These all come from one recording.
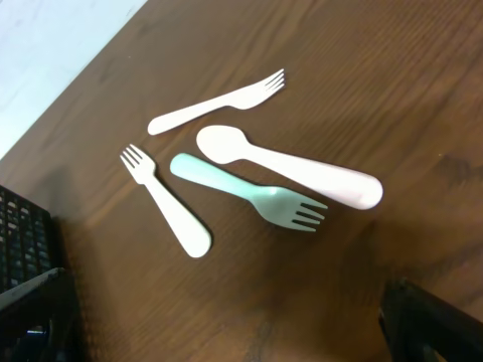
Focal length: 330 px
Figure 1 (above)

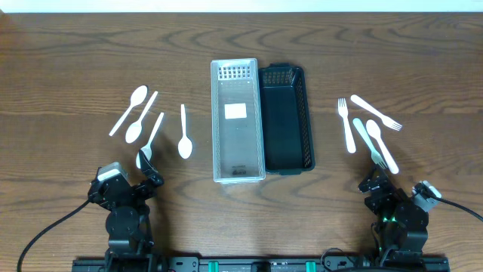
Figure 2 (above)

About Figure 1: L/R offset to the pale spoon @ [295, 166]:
Right: 5 centimeters
